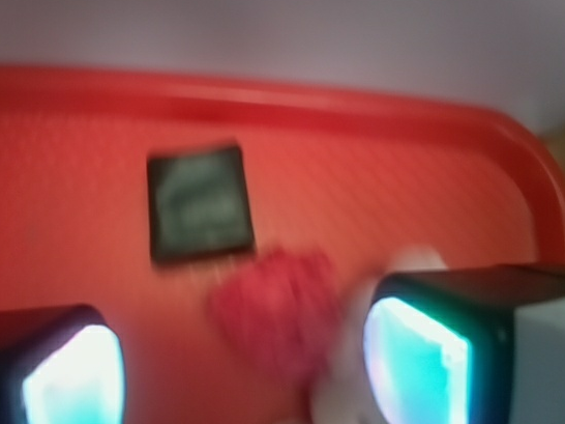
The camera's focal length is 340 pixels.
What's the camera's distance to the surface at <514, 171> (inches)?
About 7 in.
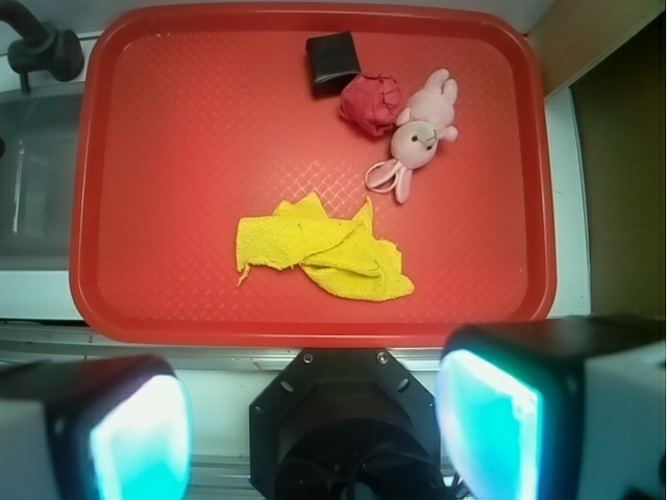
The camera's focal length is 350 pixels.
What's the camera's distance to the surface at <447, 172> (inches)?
About 11 in.
